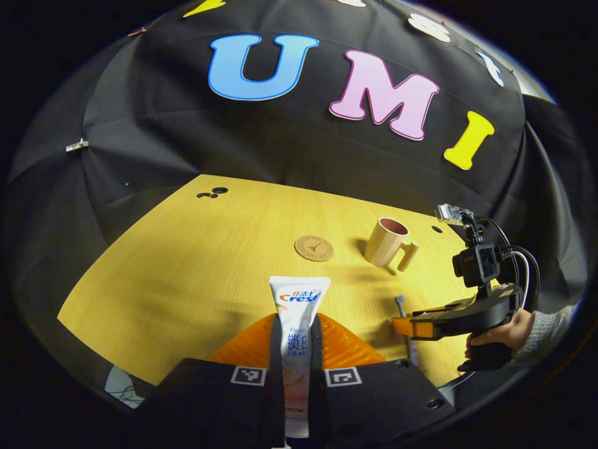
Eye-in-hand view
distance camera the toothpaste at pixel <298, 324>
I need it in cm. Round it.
12
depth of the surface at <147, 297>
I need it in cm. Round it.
25
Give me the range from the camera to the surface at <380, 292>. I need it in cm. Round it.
37
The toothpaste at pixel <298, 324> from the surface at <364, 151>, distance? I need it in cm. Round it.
65
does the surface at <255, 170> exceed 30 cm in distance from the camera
Yes
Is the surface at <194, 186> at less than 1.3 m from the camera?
Yes
